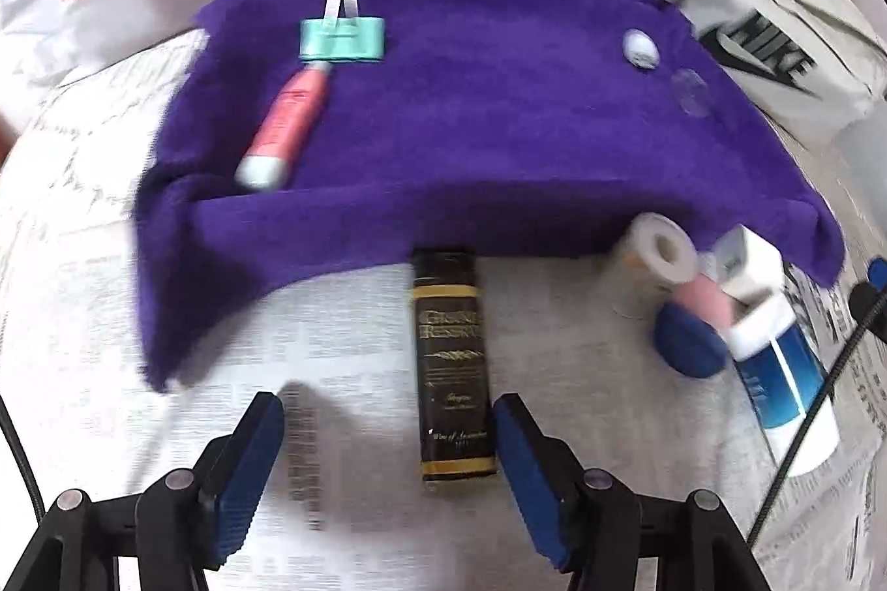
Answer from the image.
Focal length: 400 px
### How broad is the black-and-gold Grand Reserve lighter?
(A) 0.1 inches (B) 0.2 inches (C) 0.8 inches (D) 0.4 inches
(C)

### Distance of the white tape roll at <655, 257> from the lens?
(A) 4.4 inches (B) 9.2 inches
(A)

